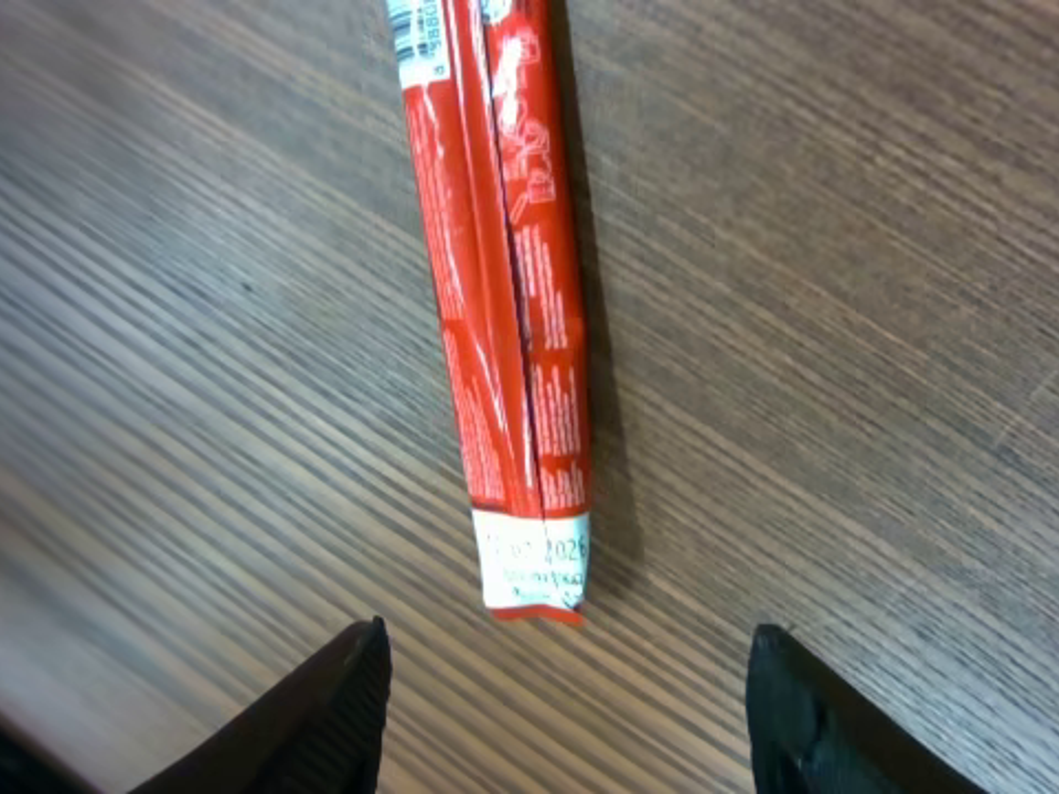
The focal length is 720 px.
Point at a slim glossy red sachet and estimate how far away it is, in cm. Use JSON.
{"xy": [473, 45], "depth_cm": 12.4}
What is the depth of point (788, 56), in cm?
11.5
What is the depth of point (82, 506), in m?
0.216
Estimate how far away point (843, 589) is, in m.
0.141
